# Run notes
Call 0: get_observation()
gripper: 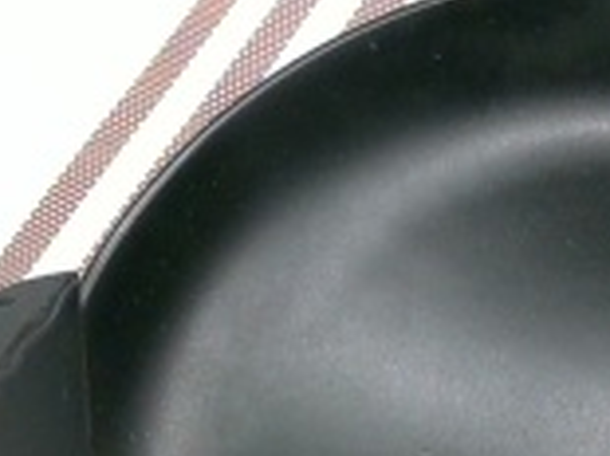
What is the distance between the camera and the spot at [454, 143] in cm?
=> 18.4
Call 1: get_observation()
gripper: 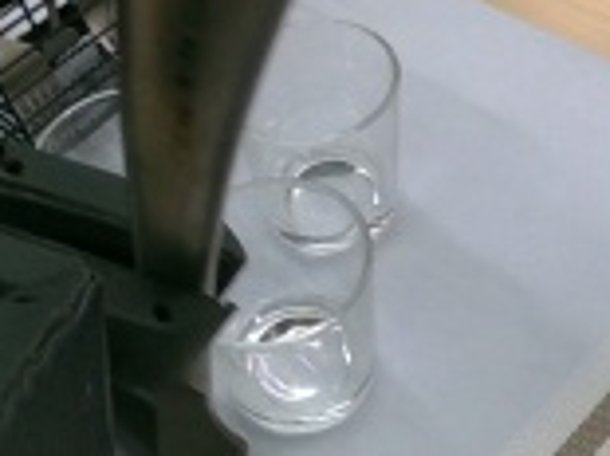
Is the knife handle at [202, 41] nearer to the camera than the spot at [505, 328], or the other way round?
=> knife handle at [202, 41]
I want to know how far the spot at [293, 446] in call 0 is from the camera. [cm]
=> 16.2
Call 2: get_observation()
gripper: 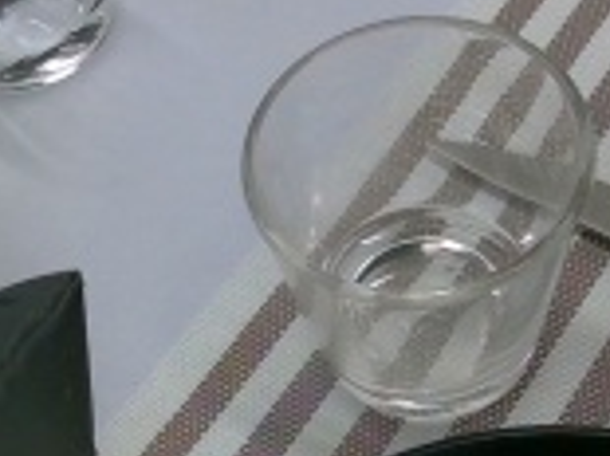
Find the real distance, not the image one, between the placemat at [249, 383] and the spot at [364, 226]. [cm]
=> 5.7
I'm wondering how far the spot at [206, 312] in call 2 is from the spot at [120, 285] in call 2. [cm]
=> 3.2
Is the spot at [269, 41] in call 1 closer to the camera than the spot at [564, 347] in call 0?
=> yes
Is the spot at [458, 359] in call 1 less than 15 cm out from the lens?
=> no
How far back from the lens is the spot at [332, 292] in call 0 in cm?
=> 17.6
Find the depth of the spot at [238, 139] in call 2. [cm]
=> 29.9
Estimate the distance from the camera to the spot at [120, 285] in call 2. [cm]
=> 27.4
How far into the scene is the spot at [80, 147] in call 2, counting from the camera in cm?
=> 30.8
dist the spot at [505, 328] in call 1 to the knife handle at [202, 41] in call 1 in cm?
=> 30.0
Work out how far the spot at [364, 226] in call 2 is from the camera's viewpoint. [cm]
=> 25.6
